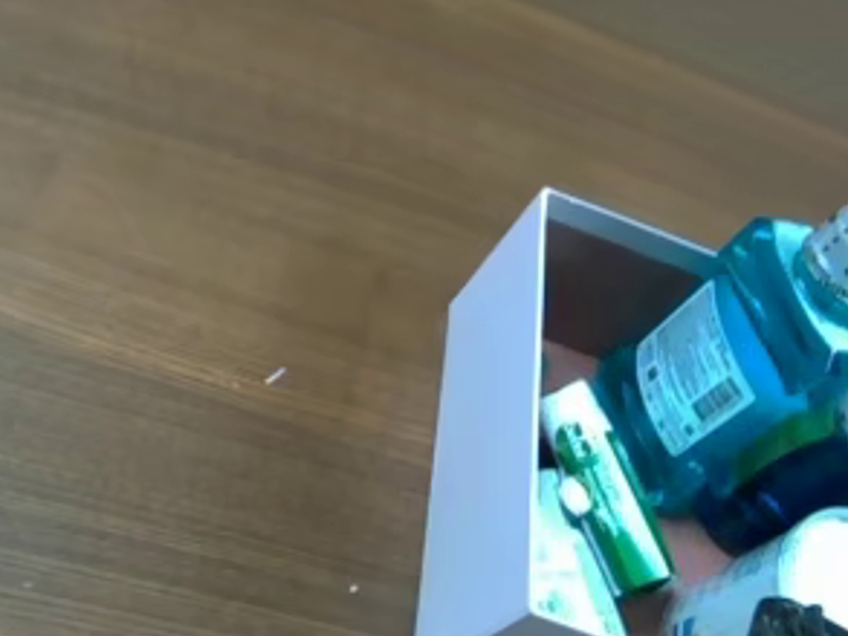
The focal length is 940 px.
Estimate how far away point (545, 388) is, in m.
0.461
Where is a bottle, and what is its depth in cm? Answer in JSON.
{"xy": [759, 351], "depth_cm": 36.2}
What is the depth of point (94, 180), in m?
0.449
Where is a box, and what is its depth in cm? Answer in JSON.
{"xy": [586, 276], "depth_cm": 43.5}
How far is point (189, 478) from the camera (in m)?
0.378
